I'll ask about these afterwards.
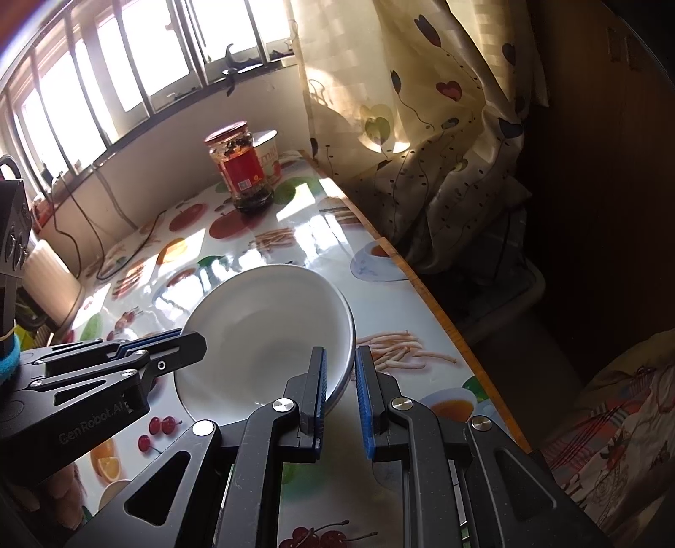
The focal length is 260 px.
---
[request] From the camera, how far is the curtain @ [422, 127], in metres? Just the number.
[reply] 0.367
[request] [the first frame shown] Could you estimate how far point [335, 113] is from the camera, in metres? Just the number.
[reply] 0.399
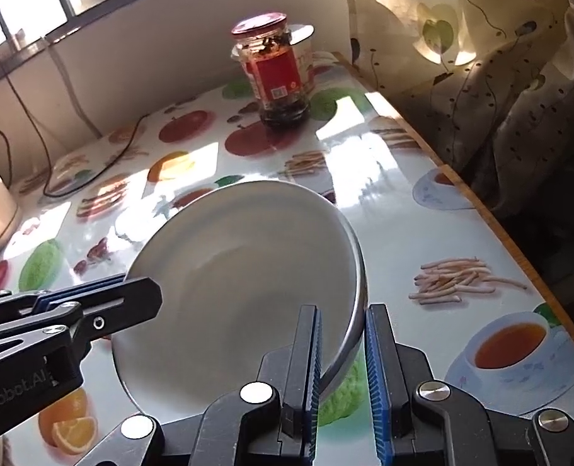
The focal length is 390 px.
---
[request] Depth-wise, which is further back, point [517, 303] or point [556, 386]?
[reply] point [517, 303]
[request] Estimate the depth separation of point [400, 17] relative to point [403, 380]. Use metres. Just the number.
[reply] 0.392
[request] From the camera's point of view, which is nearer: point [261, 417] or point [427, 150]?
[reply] point [261, 417]
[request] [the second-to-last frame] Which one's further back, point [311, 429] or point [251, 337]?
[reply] point [251, 337]
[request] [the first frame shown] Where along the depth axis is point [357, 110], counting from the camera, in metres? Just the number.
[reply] 0.369
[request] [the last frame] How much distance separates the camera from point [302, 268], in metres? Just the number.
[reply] 0.155
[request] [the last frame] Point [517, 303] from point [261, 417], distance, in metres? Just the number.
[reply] 0.219
